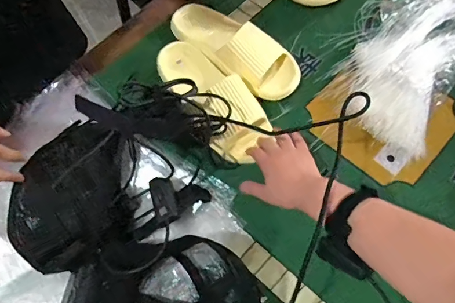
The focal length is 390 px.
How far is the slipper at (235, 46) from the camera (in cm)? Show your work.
Opposite edges: (181, 7), (295, 90)
Actual size across the line of sight ≈ 25.0 cm
Apparent size = sqrt((295 - 181)^2 + (90 - 7)^2) = 141 px
Depth = focal length * actual size / apparent size = 390 * 25.0 / 141 = 69.1 cm
